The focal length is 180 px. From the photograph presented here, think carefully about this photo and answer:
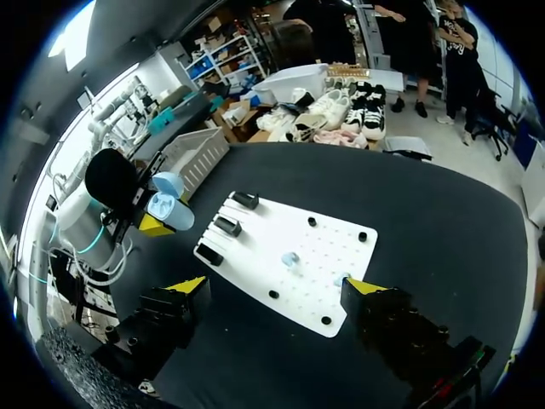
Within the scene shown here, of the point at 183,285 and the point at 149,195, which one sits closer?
the point at 183,285

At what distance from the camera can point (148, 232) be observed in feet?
0.494

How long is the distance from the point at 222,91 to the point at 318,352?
13.576 ft

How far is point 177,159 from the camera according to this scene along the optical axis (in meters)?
0.670

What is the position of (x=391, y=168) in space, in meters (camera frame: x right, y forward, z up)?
(0.215, 0.279, 0.085)

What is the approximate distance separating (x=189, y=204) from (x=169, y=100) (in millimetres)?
3423

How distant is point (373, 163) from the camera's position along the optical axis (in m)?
0.301

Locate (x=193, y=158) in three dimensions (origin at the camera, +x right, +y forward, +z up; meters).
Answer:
(-0.221, 0.430, 0.147)

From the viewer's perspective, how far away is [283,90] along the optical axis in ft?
3.327

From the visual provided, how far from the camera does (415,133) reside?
3.967 feet

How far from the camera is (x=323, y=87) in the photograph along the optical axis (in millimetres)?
933

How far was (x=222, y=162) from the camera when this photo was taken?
0.498 meters

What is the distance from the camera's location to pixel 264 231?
0.980 feet

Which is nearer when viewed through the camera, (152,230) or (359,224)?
(152,230)

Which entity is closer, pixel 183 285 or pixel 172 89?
pixel 183 285

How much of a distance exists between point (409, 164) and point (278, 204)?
0.875ft

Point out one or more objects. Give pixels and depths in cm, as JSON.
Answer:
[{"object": "earbuds", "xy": [289, 258], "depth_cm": 22.4}, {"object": "board", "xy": [256, 225], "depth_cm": 31.1}]

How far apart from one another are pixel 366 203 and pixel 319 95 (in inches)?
39.31
